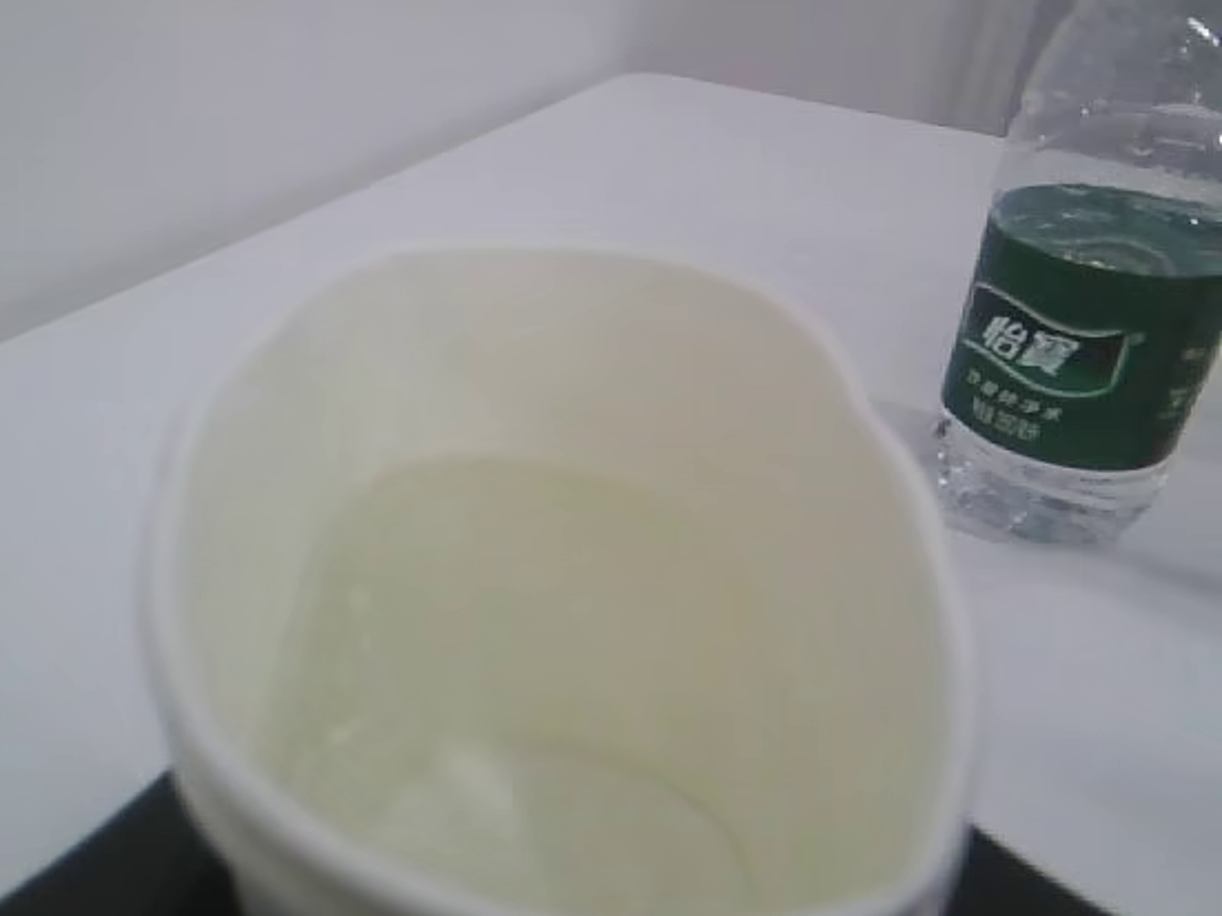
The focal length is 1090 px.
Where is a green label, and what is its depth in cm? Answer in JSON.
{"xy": [1085, 342], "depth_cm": 24.8}
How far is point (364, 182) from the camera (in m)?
0.509
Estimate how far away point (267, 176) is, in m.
0.454
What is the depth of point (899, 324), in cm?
41.6
